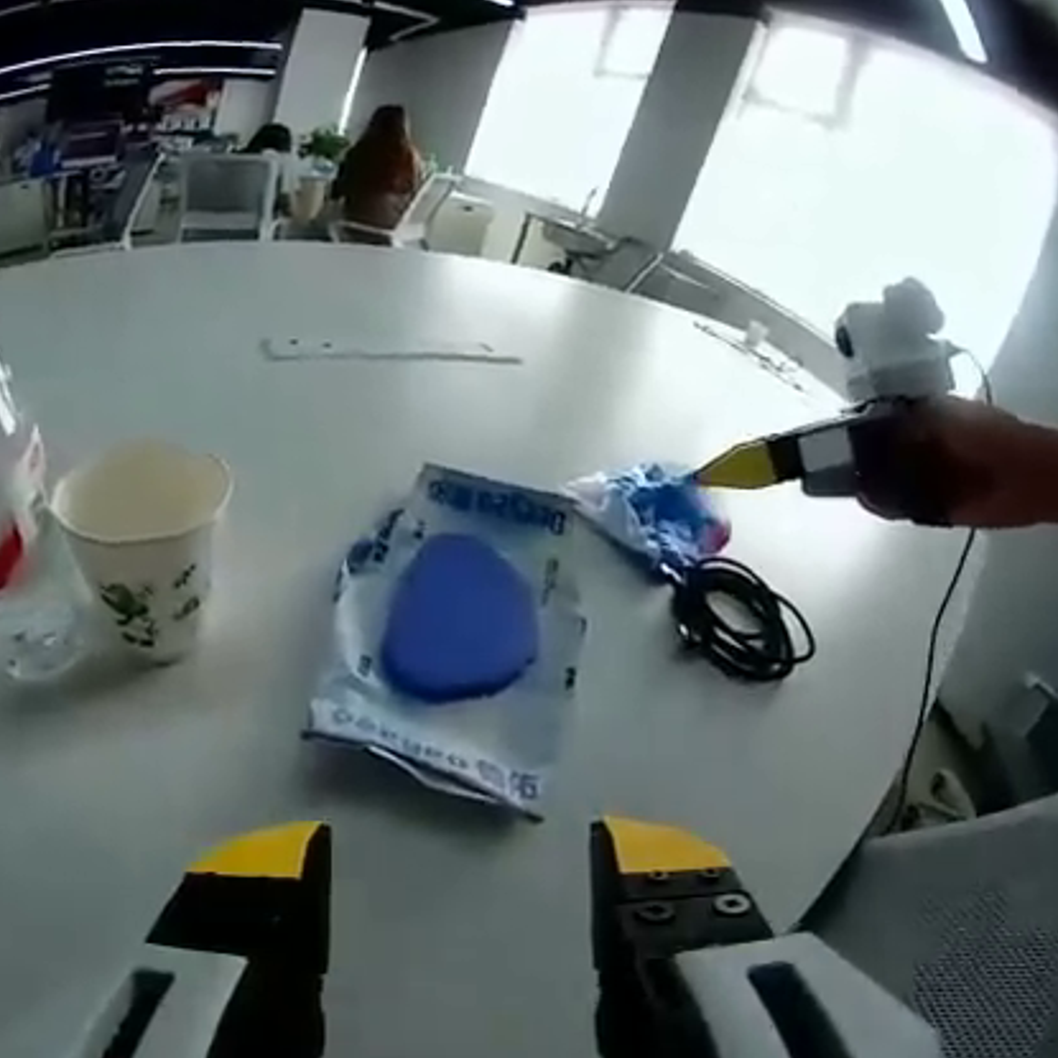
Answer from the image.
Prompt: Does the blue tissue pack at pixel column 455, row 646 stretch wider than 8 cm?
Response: Yes.

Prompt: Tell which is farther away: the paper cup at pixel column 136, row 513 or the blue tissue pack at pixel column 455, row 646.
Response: blue tissue pack

